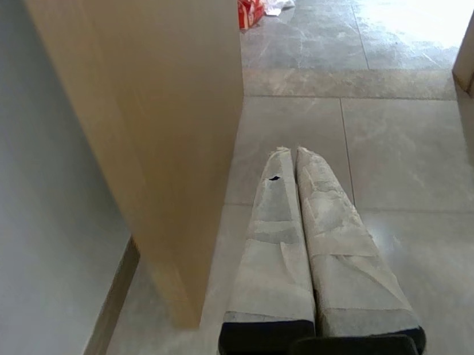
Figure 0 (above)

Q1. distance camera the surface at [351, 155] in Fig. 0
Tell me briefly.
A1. Roughly 125 cm from the viewpoint.

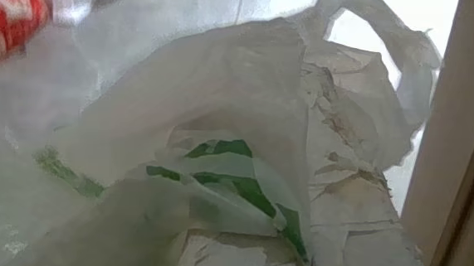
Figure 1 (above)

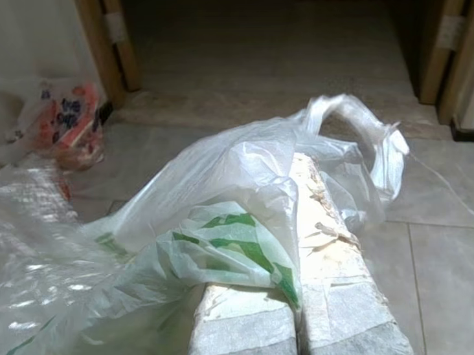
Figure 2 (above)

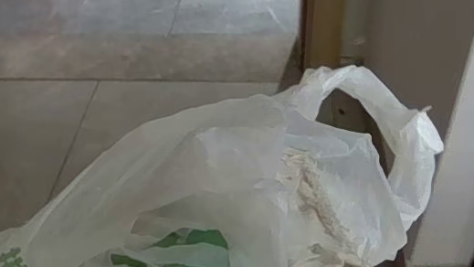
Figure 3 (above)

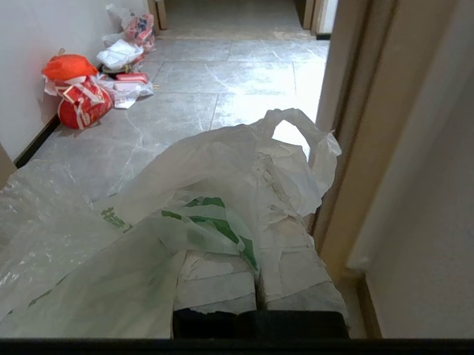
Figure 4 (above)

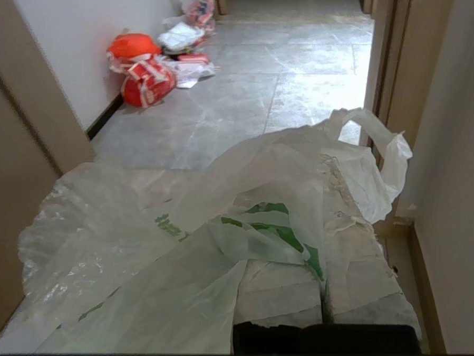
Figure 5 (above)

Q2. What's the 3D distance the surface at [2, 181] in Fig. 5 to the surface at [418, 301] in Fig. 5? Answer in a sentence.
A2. It's about 111 cm.

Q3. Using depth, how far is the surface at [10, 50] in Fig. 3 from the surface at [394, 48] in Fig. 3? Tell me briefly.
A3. Best guess: 111 cm.

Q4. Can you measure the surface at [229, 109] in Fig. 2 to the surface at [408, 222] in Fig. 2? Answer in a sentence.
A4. My estimate is 74 cm.

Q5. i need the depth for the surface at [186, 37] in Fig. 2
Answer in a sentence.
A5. The depth is 199 cm.

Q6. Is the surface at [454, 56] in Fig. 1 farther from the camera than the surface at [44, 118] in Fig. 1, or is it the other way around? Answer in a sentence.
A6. That would be the surface at [44, 118] in Fig. 1.

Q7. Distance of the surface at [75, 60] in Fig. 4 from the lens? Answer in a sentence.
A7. It's 135 cm away.

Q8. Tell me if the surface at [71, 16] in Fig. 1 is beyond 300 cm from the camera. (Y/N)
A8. N

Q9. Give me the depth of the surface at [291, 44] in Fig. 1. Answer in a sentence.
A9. The depth is 20 cm.

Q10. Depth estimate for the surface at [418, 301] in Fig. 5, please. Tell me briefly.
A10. Approximately 82 cm.

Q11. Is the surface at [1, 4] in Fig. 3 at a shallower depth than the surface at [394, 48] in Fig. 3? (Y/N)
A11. N

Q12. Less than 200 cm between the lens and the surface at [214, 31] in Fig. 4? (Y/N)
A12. N

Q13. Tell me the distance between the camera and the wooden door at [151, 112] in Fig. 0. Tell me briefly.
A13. 54 cm, roughly.

